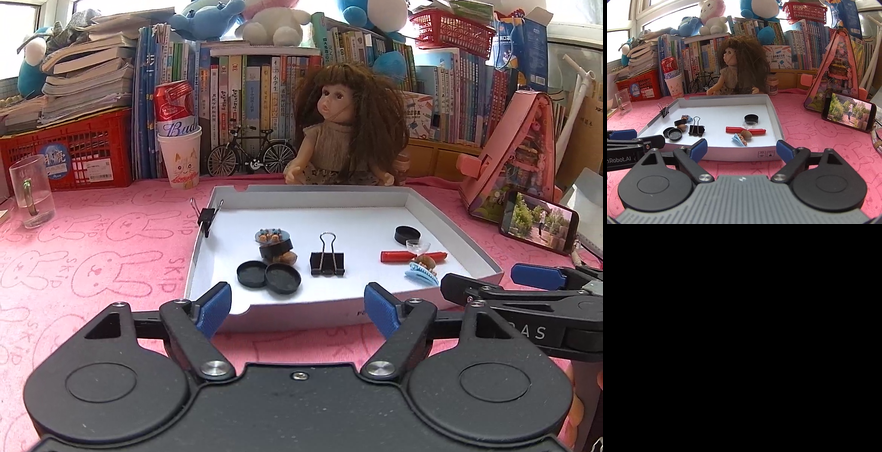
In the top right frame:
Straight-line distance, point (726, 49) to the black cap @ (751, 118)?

26.2 centimetres.

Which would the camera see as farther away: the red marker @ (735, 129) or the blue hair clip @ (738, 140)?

The red marker.

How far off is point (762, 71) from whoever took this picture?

39.1 centimetres.

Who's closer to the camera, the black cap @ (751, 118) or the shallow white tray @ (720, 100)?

The black cap.

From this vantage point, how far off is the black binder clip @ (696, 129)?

26.8 centimetres.

